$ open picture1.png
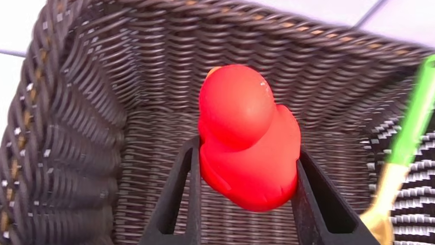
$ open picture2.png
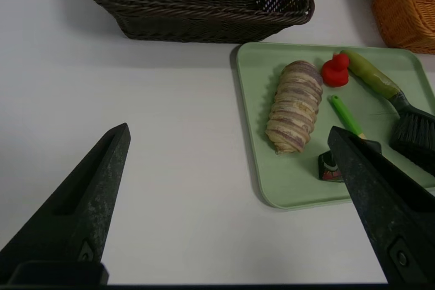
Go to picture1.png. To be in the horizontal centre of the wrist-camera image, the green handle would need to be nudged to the left.
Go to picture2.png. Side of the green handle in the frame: right.
